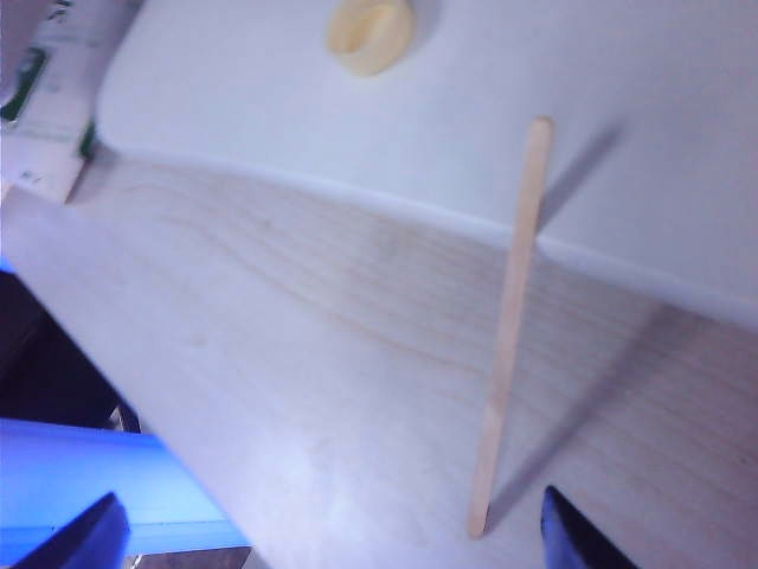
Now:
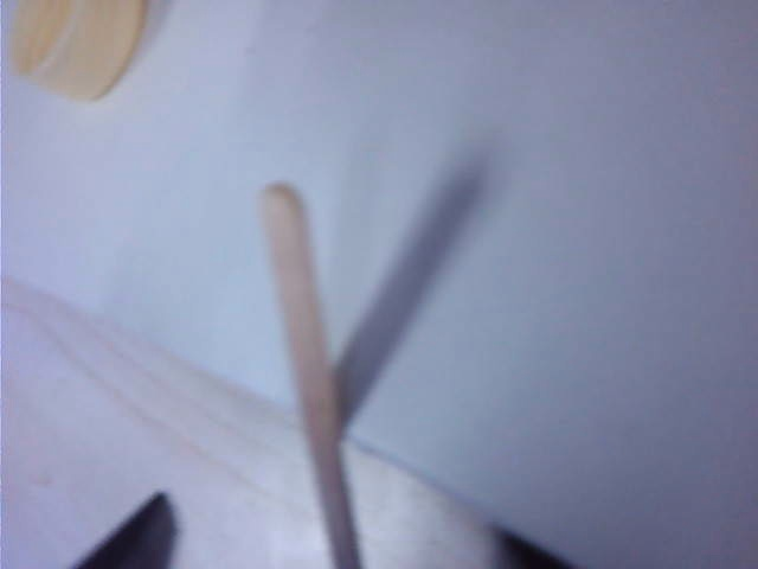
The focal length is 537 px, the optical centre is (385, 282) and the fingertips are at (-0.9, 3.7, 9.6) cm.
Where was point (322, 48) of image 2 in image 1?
[528, 67]
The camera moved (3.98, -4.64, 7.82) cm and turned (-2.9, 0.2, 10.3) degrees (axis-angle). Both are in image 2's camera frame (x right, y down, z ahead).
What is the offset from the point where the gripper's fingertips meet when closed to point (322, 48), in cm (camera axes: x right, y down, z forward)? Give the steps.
Match in image 1: (528, 67)
Lens distortion: small
Without the rotation = (528, 67) rotated by (2.9, -0.2, -10.3) degrees = (485, 12)
Disparity in x = 485 - 322 = 163 px
Pixels from centre = 485 - 385 = 100 px
Depth = (focal length * move right - pixels from centre * move ahead) / disparity = (537 * 3.98 - 100 * 7.82) / 163 = (2137.26 - 782) / 163 = 1355.26 / 163 = 8.3 cm
Right of the camera = (x - centre x) * depth / focal length = (322 - 385) * 8.3 / 537 = -1.0 cm
Down from the camera = (y - centre y) * depth / focal length = (48 - 282) * 8.3 / 537 = -3.6 cm
Offset = (right, down, depth) - fingertips = (-1.0, -3.6, 8.3) - (-0.9, 3.7, 9.6) = (-0.1, -7.3, -1.3) cm
Between the fingers? no
